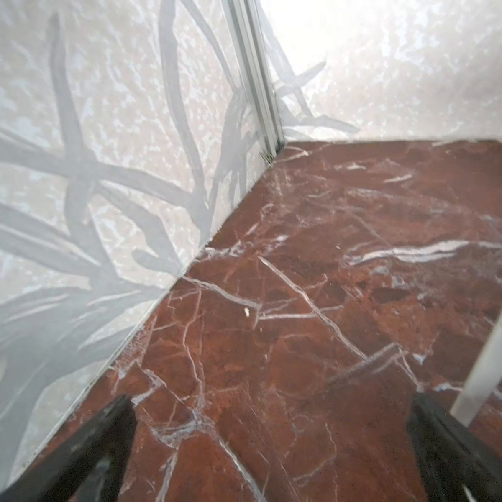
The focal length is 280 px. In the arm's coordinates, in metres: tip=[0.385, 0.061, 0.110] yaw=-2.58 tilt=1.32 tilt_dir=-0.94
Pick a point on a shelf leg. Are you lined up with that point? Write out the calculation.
Shelf leg: pixel (500, 339)
Spot straight below the gripper: (313, 484)
Gap right in the picture ~ 0.070 m
Gap up in the picture ~ 0.004 m
Picture right, in the arm's axes = (cos(yaw), sin(yaw)) = (cos(-2.58), sin(-2.58)) = (-0.846, -0.533)
Picture up, in the arm's axes = (-sin(yaw), cos(yaw)) = (0.533, -0.846)
Move = gap right * picture right + gap up * picture up = 0.070 * (-0.846, -0.533) + 0.004 * (0.533, -0.846) = (-0.057, -0.041) m
Goal = tip + move = (0.385, 0.061) + (-0.057, -0.041) = (0.328, 0.020) m
Distance to move = sqrt((-0.057)**2 + (-0.041)**2) = 0.070 m
Lined up (within 0.02 m)? 0.070 >= 0.02, so no
